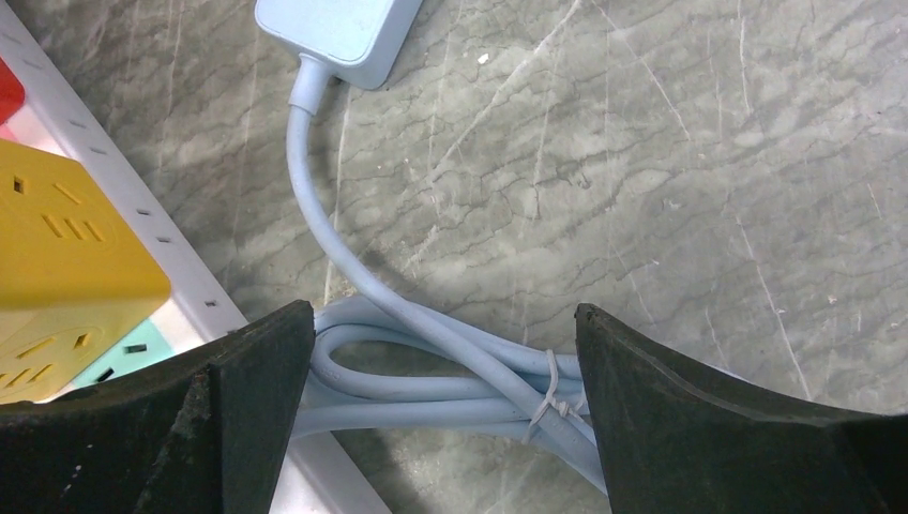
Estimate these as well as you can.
[request] Suppose I rotate this shot 90° clockwise to make it portrait. Will the yellow cube adapter at column 84, row 278 sit higher or lower in the frame than the plug at column 348, row 32?
[reply] higher
[request] If this image had been mistakenly mirrored left-to-right, on which side of the yellow cube adapter at column 84, row 278 would the plug at column 348, row 32 appear, right or left?
[reply] left
